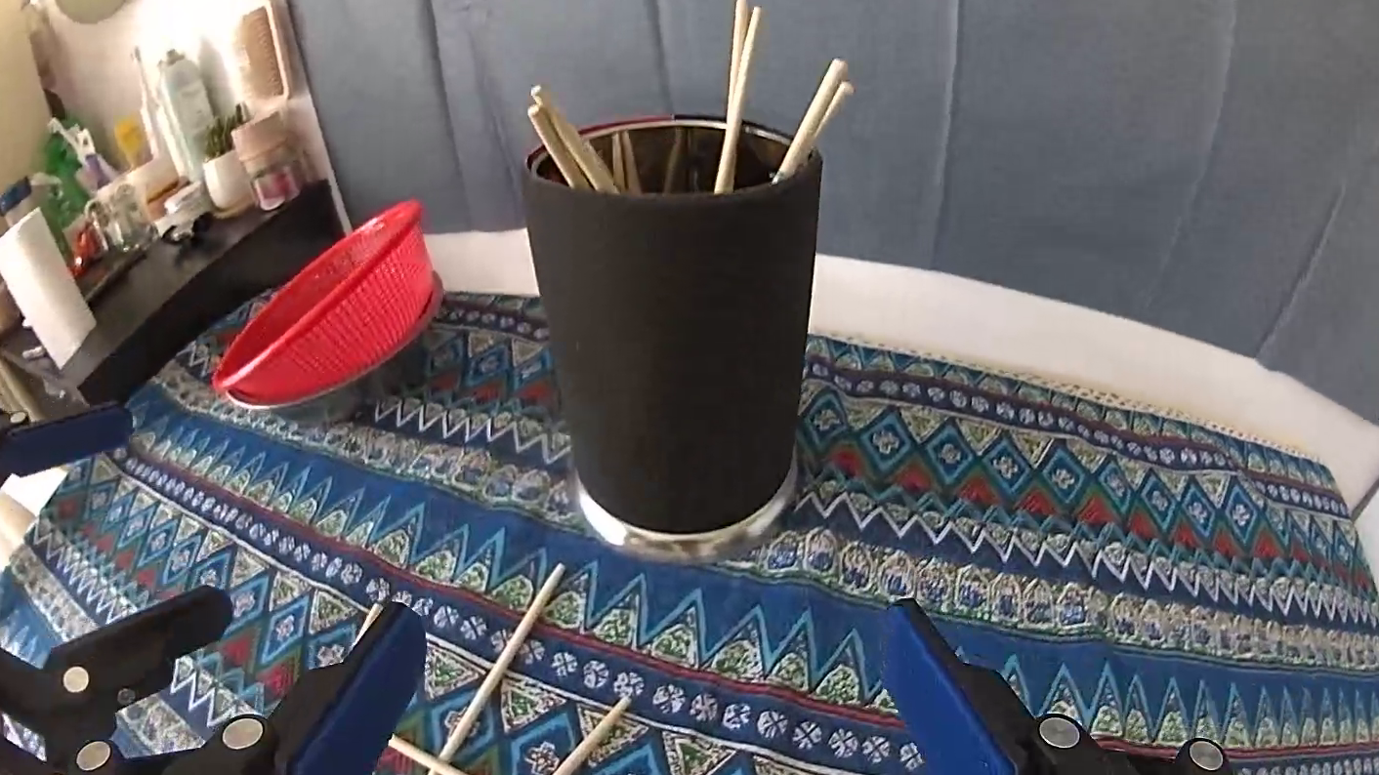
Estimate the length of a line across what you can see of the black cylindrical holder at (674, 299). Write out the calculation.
True size ~ 9.4 cm
Edges: (549, 332), (805, 342)
Size in pixels = sqrt((805 - 549)**2 + (342 - 332)**2) = 256 px
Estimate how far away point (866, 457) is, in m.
0.299
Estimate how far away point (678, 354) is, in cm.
19.6
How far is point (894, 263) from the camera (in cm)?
41.8
